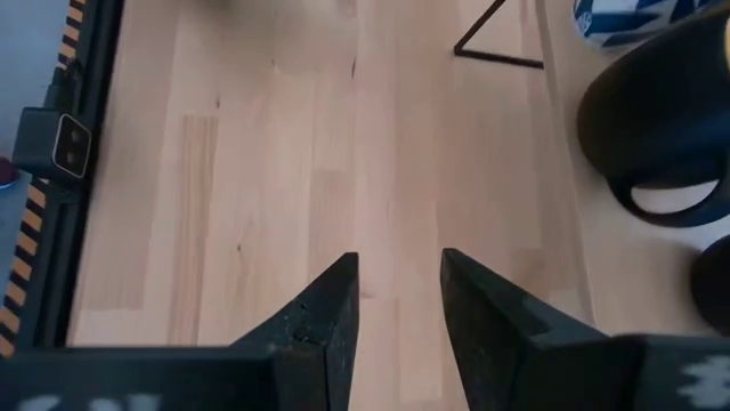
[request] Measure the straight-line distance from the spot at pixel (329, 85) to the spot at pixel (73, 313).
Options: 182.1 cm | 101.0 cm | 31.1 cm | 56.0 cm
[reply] 31.1 cm
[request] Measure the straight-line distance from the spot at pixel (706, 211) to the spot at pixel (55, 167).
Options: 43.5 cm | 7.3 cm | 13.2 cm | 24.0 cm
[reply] 43.5 cm
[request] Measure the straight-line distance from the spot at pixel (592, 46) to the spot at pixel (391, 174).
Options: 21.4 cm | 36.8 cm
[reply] 21.4 cm
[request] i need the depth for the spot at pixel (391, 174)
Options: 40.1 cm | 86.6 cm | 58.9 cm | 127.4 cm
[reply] 40.1 cm
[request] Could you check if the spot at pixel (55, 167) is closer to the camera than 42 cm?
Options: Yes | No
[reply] Yes
